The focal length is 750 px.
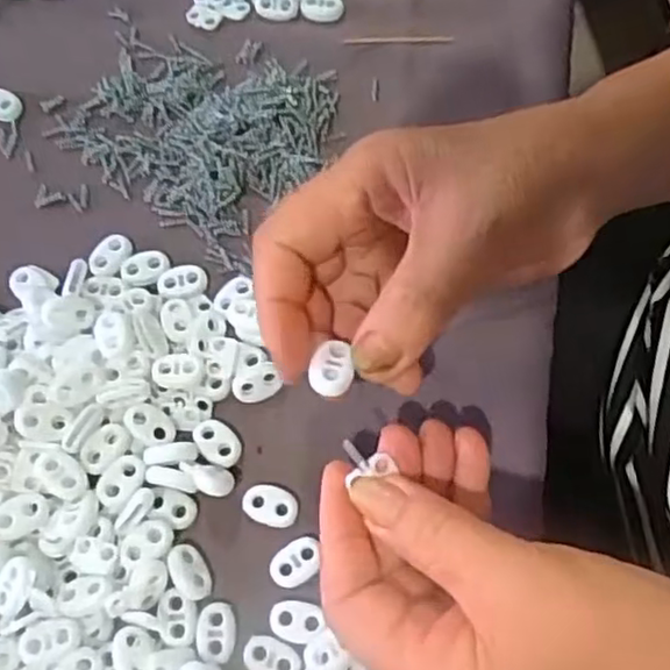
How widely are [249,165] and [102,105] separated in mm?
85

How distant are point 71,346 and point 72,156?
0.11 meters

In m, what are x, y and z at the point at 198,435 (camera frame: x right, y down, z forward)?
(-0.057, 0.042, 0.311)

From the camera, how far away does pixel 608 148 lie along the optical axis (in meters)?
0.25

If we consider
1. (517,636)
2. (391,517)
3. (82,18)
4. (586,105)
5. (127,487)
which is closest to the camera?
(517,636)

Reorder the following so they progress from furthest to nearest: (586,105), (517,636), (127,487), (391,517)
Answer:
(127,487), (586,105), (391,517), (517,636)

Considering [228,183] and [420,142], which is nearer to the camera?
[420,142]

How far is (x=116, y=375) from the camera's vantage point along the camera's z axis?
1.044 feet

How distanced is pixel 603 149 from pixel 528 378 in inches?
4.01

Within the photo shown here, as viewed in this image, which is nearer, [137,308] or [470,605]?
[470,605]

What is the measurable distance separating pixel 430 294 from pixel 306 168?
14.2 centimetres

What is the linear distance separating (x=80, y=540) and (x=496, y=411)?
0.572ft

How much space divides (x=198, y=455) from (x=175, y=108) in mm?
175

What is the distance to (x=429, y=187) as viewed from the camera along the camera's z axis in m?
0.25

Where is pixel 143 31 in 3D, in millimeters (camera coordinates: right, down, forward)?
(-99, -156, 395)

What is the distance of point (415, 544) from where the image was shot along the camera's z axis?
9.19 inches

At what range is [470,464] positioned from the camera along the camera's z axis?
264mm

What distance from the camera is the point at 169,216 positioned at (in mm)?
355

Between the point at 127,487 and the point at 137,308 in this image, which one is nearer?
the point at 127,487

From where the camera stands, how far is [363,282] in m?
0.28

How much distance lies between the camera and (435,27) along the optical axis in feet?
1.28

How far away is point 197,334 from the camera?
32.6 cm

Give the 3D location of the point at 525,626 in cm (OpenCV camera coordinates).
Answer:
(5.3, 8.1, 20.6)
